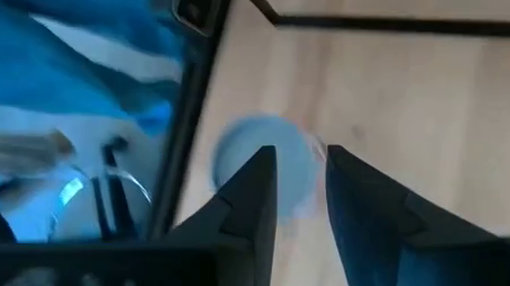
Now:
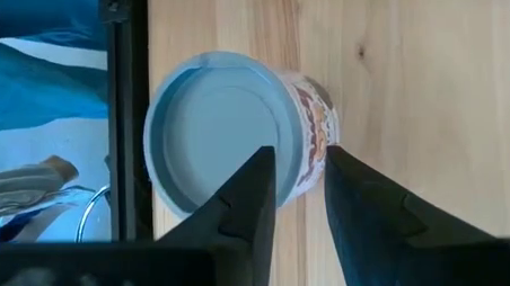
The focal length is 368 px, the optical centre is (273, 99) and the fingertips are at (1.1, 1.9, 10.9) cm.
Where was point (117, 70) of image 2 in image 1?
[183, 101]
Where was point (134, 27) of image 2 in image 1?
[203, 69]
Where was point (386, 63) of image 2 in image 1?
[372, 141]
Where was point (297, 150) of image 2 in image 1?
[304, 184]
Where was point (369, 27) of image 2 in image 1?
[367, 115]
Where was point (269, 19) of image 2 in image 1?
[303, 94]
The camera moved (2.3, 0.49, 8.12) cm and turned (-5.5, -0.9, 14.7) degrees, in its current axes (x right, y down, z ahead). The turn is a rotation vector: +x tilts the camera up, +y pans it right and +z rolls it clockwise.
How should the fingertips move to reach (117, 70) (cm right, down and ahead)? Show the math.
Same point in image 1: (183, 101)
Lens distortion: small
With the camera's turn undone = (183, 101) rotated by (5.5, 0.9, -14.7) degrees = (188, 88)
Shift in x = 188 − 117 = 71 px
Pixels from centre = 188 − 273 = -85 px
Depth = (focal length × move right − pixels from centre × move ahead) ÷ shift = (368 × 2.3 − (-85) × 8.12) ÷ 71 = (846.4 − (-690.2)) ÷ 71 = 1536.6 ÷ 71 = 21.6 cm
Right of the camera = (x − centre x) × depth ÷ focal length = (117 − 273) × 21.6 ÷ 368 = -9.2 cm
Down from the camera = (y − centre y) × depth ÷ focal length = (70 − 99) × 21.6 ÷ 368 = -1.7 cm
Offset = (right, down, depth) − fingertips = (-9.2, -1.7, 21.6) − (1.1, 1.9, 10.9) = (-10.3, -3.6, 10.7) cm
Is that point where the fingertips would close? no
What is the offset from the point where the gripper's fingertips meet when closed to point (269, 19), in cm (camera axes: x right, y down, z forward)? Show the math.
Same point in image 1: (303, 94)
Lens distortion: small
With the camera's turn undone = (303, 94) rotated by (5.5, 0.9, -14.7) degrees = (302, 51)
Shift in x = 302 − 269 = 33 px
Pixels from centre = 302 − 273 = 29 px
Depth = (focal length × move right − pixels from centre × move ahead) ÷ shift = (368 × 2.3 − 29 × 8.12) ÷ 33 = (846.4 − 235.48) ÷ 33 = 610.92 ÷ 33 = 18.5 cm
Right of the camera = (x − centre x) × depth ÷ focal length = (269 − 273) × 18.5 ÷ 368 = -0.2 cm
Down from the camera = (y − centre y) × depth ÷ focal length = (19 − 99) × 18.5 ÷ 368 = -4.0 cm
Offset = (right, down, depth) − fingertips = (-0.2, -4.0, 18.5) − (1.1, 1.9, 10.9) = (-1.3, -5.9, 7.6) cm
Is that point where the fingertips would close? no
